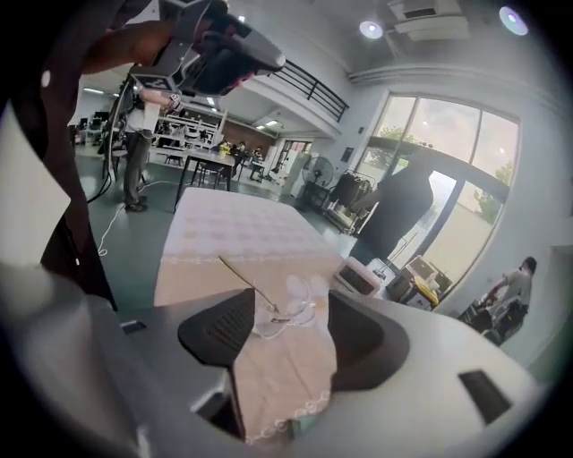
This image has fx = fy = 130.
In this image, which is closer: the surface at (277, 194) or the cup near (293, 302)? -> cup near (293, 302)
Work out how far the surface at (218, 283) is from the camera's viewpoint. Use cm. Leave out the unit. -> 24.1
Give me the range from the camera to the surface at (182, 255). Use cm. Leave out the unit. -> 24.9
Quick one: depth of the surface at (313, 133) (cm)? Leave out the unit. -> 483.0
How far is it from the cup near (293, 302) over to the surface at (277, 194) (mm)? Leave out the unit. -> 4135
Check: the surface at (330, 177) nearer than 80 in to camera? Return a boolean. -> False
